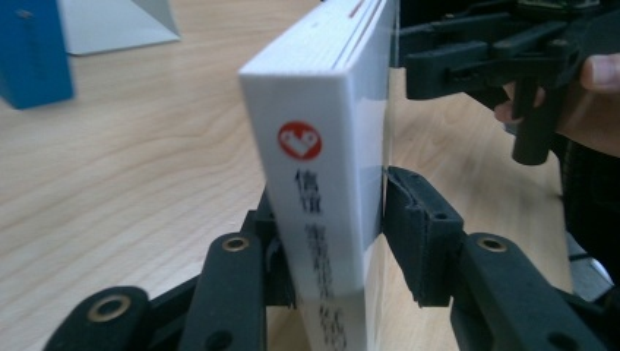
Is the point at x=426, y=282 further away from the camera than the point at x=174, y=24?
no
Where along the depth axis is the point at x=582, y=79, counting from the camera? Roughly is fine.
around 16cm
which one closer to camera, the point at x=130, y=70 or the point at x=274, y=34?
the point at x=130, y=70
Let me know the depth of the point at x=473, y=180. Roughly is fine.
around 28cm
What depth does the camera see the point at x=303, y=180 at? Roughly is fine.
around 6cm
